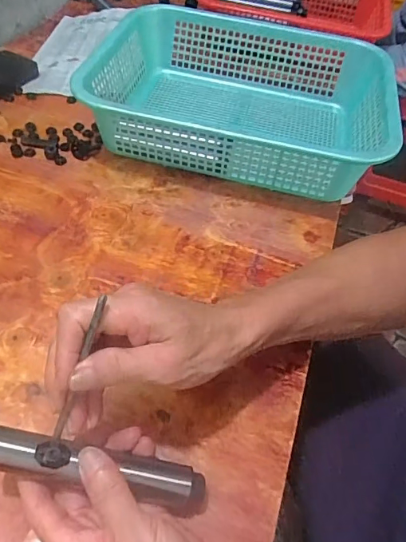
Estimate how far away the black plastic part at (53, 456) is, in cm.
30.0
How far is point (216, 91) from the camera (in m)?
0.57
